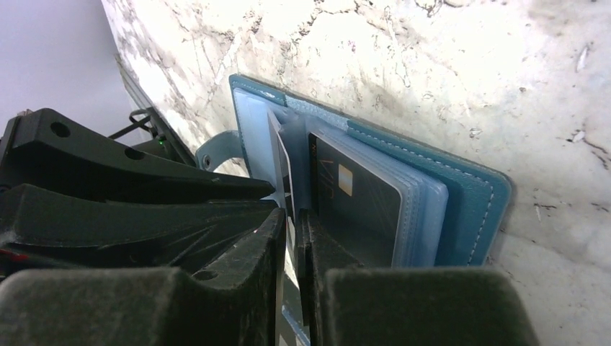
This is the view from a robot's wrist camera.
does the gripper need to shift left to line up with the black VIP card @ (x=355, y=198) nope
